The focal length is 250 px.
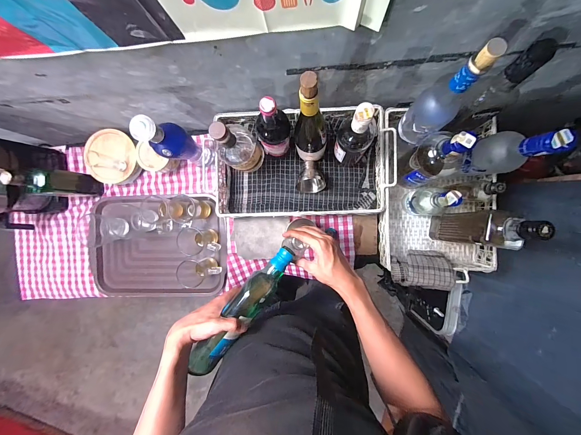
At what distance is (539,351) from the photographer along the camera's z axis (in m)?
0.555

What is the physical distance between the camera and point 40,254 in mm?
826

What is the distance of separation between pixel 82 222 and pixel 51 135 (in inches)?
10.34

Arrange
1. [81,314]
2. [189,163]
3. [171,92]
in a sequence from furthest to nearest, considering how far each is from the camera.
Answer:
[81,314], [189,163], [171,92]

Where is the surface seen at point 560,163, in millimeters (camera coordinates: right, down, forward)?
(785, -157, 738)

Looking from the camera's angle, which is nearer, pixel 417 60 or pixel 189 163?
pixel 417 60

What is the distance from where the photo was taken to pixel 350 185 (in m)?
0.673

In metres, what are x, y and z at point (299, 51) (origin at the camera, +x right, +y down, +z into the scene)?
(0.015, -0.272, 0.416)

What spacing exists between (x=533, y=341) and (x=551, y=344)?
41 mm

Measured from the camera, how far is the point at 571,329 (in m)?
0.499

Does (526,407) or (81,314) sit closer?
(526,407)

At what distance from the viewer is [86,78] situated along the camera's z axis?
474 mm

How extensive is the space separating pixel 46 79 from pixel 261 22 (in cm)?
43.2

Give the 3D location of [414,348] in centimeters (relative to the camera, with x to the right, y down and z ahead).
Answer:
(56.7, 59.9, 116.4)

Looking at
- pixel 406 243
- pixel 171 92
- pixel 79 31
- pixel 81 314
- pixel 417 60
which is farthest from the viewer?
pixel 81 314

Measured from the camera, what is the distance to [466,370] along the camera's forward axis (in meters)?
0.741

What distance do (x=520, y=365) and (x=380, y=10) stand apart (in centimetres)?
78.8

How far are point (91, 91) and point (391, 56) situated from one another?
579 millimetres

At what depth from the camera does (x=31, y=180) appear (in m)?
0.612

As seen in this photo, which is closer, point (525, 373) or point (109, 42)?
point (109, 42)

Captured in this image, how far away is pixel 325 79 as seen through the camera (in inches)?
19.78

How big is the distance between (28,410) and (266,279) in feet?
6.997

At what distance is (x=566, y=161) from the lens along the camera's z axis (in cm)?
72.6
